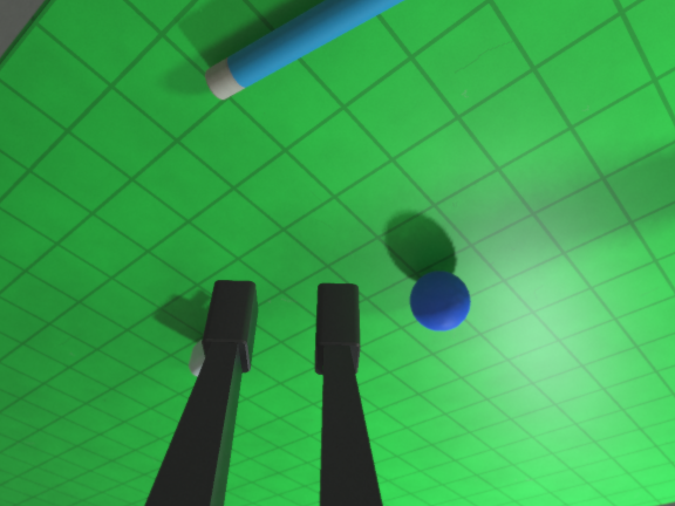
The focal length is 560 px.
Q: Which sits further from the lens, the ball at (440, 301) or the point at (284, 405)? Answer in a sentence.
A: Out of the point at (284, 405) and the ball at (440, 301), the one further from the camera is the point at (284, 405).
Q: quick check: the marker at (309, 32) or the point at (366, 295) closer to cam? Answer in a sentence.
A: Out of the marker at (309, 32) and the point at (366, 295), closest to the camera is the marker at (309, 32).
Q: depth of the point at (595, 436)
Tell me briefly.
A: The point at (595, 436) sits 534 mm from the camera.
